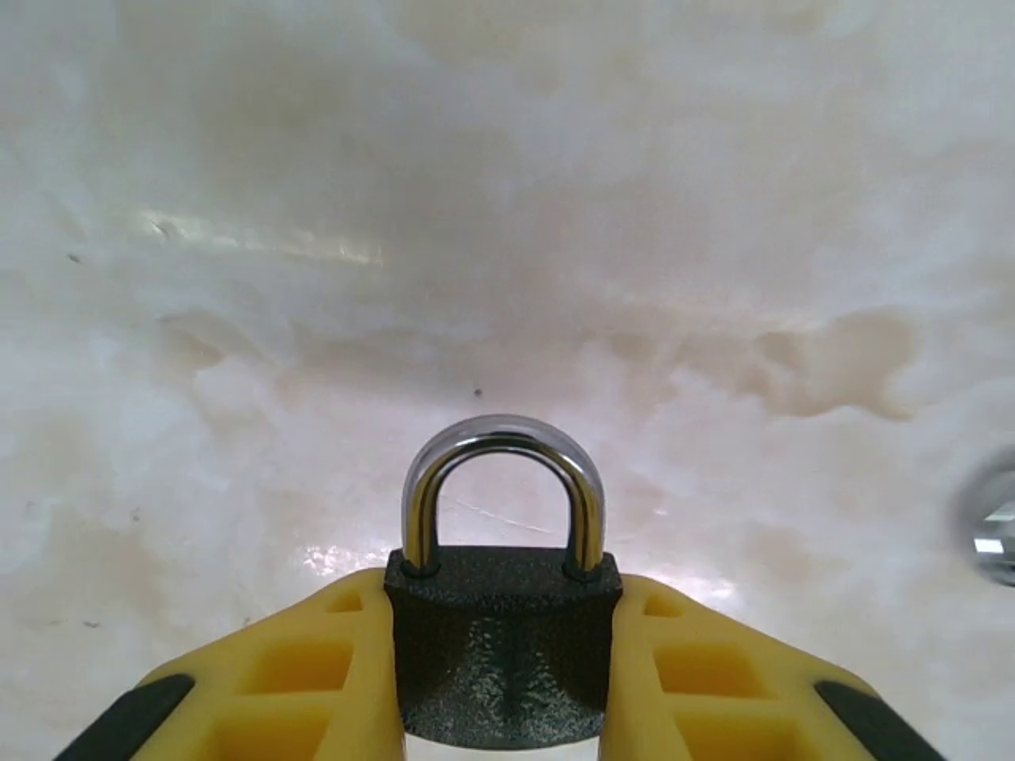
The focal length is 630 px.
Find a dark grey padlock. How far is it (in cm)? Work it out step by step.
Location: (501, 627)
Edge pixels: (386, 582), (620, 582)
Size in pixels = 620 - 386 = 234 px
Actual size ~ 3.2 cm
Depth = focal length * actual size / size in pixels = 630 * 3.2 / 234 = 8.6 cm
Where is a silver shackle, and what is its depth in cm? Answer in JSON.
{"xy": [516, 435], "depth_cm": 8.2}
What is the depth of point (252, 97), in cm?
12.3
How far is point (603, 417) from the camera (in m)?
0.147
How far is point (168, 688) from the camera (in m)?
0.062
